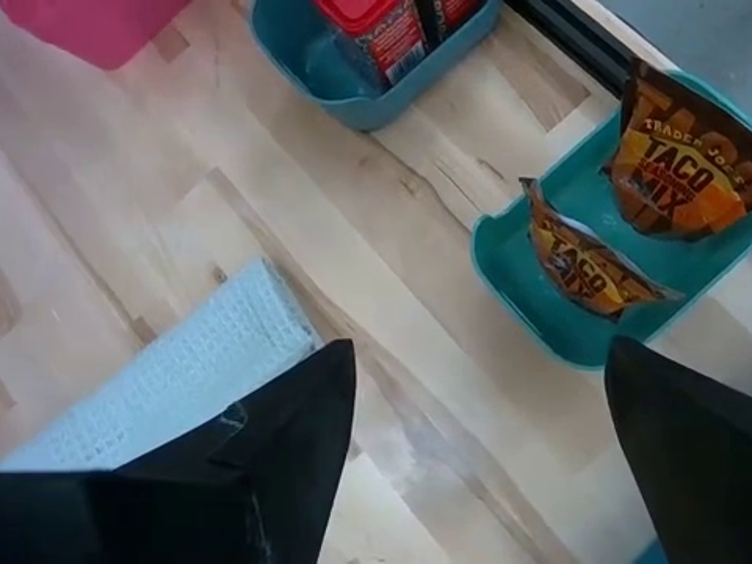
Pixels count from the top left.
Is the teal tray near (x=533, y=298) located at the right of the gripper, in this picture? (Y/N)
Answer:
Y.
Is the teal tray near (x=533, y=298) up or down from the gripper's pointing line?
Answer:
Down.
